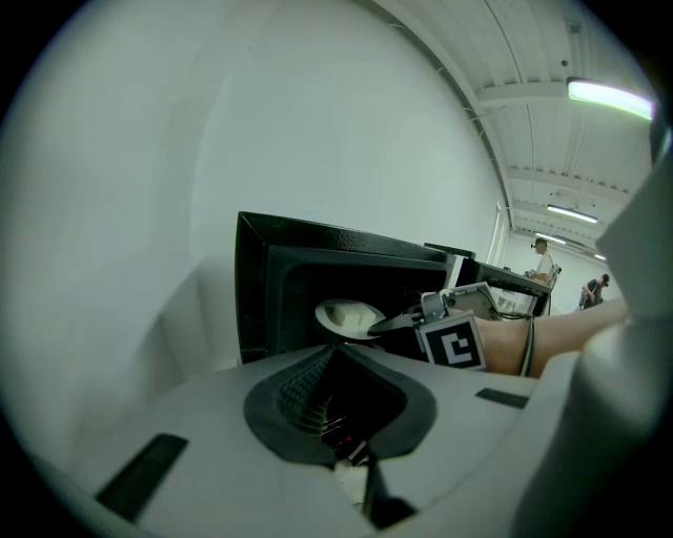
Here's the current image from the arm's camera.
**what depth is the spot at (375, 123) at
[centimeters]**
~60 cm

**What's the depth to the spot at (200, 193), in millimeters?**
~390 mm

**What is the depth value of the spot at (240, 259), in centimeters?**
~10 cm

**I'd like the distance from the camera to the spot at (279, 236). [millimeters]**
~109 mm

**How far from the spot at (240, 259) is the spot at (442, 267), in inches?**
~12 in

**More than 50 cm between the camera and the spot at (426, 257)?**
No

